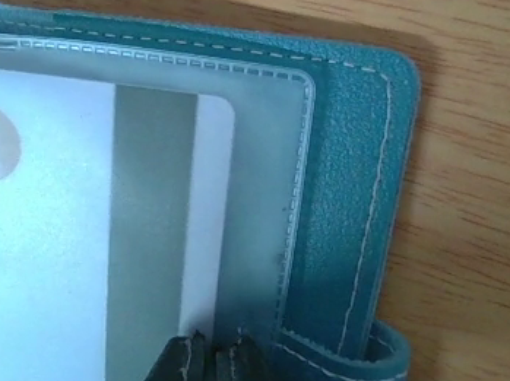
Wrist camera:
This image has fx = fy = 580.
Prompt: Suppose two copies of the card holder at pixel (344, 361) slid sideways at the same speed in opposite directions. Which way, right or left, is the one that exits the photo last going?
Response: Left.

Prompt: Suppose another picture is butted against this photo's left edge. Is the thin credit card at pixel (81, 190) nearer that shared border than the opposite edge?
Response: Yes.

